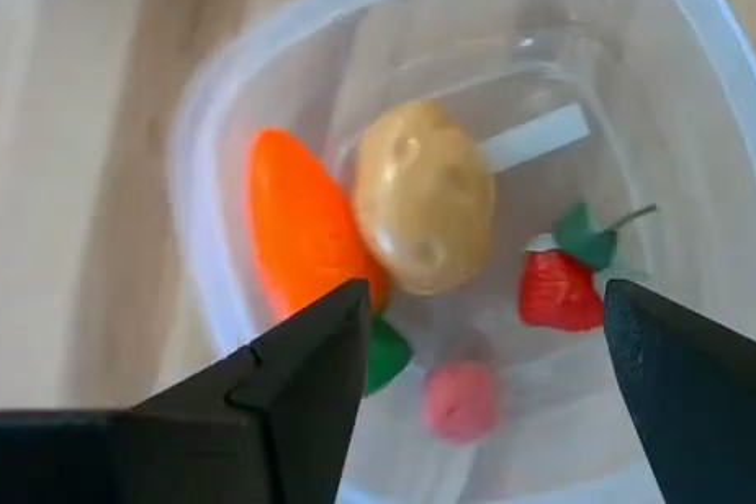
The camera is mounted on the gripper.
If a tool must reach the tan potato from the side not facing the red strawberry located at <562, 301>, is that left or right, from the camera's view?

left

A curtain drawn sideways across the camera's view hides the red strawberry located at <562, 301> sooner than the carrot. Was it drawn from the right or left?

right

